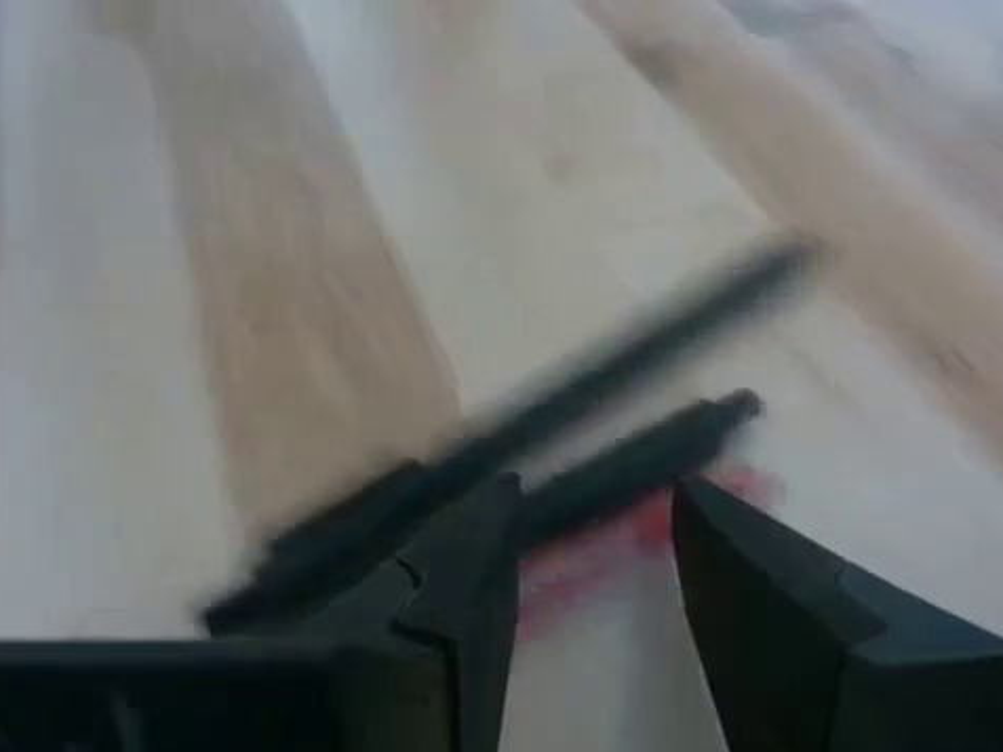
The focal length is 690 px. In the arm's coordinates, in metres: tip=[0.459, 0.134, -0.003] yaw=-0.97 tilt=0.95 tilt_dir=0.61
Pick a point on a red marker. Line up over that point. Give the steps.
Red marker: pixel (595, 536)
Going straight down, the gripper lands at: (593, 533)
Gap right in the picture ≈ 0.001 m
Gap up in the picture ≈ -0.001 m
Picture right, in the arm's axes = (cos(yaw), sin(yaw)) = (cos(-0.97), sin(-0.97)) = (0.565, -0.825)
Picture up, in the arm's axes = (-sin(yaw), cos(yaw)) = (0.825, 0.565)
Move = gap right · picture right + gap up · picture up = 0.001 · (0.565, -0.825) + (-0.001) · (0.825, 0.565) = (0.000, -0.001) m
Goal = tip + move = (0.459, 0.134) + (0.000, -0.001) = (0.459, 0.133) m
Distance to move = √(0.000² + (-0.001)²) = 0.001 m
Lined up before moving (within 0.02 m)? 0.001 < 0.02, so yes
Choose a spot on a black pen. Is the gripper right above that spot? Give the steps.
Black pen: pixel (510, 432)
Going straight down, the gripper lands at: (593, 533)
Gap right in the picture ≈ -0.014 m
Gap up in the picture ≈ 0.020 m
Picture right, in the arm's axes = (cos(yaw), sin(yaw)) = (cos(-0.97), sin(-0.97)) = (0.565, -0.825)
Picture up, in the arm's axes = (-sin(yaw), cos(yaw)) = (0.825, 0.565)
Move = gap right · picture right + gap up · picture up = -0.014 · (0.565, -0.825) + 0.020 · (0.825, 0.565) = (0.009, 0.023) m
Goal = tip + move = (0.459, 0.134) + (0.009, 0.023) = (0.468, 0.157) m
Distance to move = √(0.009² + 0.023²) = 0.025 m
Lined up (within 0.02 m)? 0.025 ≥ 0.02, so no
